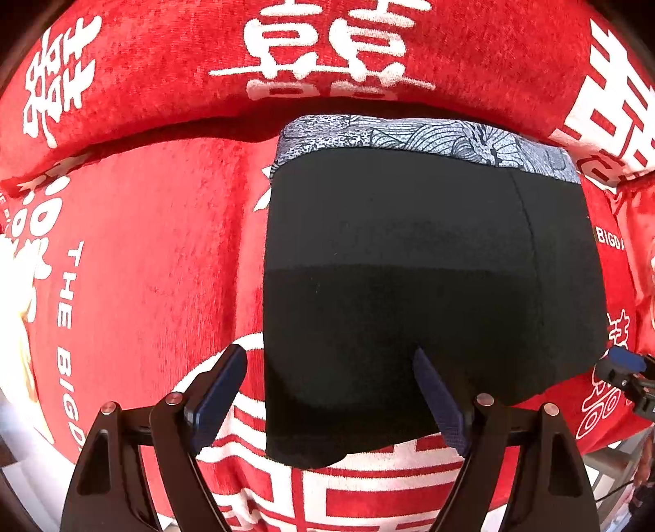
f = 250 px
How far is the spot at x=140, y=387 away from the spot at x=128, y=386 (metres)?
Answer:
Approximately 0.016 m.
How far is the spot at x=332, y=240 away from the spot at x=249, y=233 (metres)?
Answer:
Approximately 0.133 m.
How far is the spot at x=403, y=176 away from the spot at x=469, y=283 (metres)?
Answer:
Approximately 0.070 m.
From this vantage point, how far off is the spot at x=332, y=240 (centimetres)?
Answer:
It's roughly 12.7 cm from the lens.
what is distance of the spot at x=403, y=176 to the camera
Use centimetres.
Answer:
The spot at x=403, y=176 sits about 13.0 cm away.
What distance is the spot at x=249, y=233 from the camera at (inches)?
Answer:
Maybe 9.1 in.
